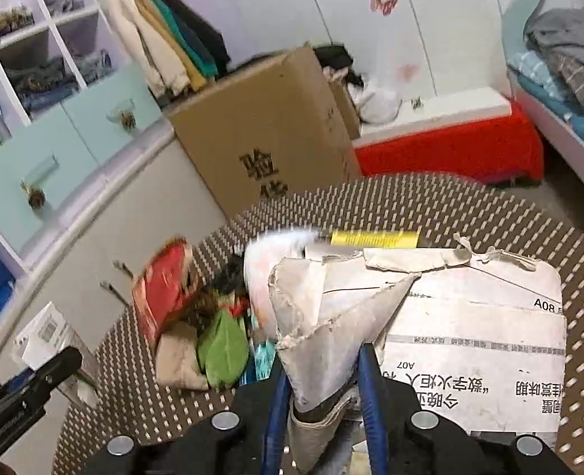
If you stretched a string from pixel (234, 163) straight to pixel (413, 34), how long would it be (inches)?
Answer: 39.4
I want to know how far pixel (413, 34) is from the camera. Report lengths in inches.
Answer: 51.2
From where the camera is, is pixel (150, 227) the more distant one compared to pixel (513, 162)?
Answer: No.
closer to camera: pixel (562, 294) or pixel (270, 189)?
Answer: pixel (562, 294)
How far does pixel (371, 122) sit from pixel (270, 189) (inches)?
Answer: 23.2
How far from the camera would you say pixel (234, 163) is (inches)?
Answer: 43.3
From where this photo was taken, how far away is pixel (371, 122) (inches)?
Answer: 55.4
